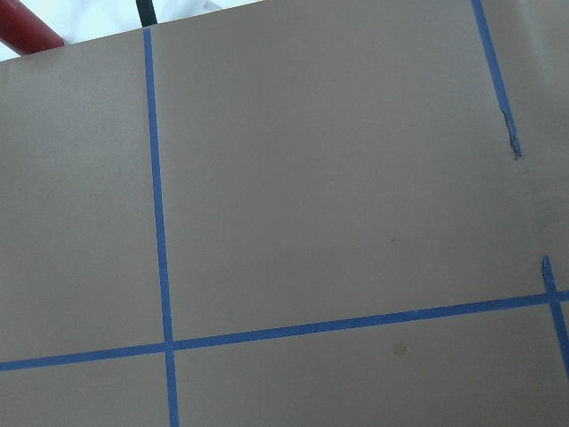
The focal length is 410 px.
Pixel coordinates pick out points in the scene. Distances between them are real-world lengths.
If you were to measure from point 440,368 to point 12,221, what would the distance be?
52.8cm

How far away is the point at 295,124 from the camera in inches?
18.95

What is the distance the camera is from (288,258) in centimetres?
45.5

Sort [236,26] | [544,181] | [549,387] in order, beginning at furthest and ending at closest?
1. [236,26]
2. [544,181]
3. [549,387]

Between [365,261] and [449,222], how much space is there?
0.097 metres

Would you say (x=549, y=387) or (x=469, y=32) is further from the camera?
(x=469, y=32)

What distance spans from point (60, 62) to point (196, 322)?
38.9 cm

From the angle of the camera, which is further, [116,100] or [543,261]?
[116,100]

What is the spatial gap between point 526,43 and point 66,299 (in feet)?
1.974

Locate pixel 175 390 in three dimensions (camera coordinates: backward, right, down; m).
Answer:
(-0.449, -0.119, 0.189)

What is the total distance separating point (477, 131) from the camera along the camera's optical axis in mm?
448

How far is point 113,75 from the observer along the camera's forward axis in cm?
53.1

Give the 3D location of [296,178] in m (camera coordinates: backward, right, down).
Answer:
(-0.470, 0.013, -0.043)

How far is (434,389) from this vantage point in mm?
411

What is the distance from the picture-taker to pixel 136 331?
46.7 cm

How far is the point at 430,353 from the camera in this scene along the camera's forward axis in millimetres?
417

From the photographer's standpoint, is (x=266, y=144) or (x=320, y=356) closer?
(x=320, y=356)

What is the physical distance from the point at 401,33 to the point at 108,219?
1.342ft

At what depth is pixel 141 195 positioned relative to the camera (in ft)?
1.626

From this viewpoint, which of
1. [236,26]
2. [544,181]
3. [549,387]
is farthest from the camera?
[236,26]

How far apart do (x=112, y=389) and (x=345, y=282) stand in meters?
0.285

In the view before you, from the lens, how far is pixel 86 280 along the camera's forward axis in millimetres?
487

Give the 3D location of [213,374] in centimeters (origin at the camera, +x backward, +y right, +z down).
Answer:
(-44.6, -7.7, 17.1)
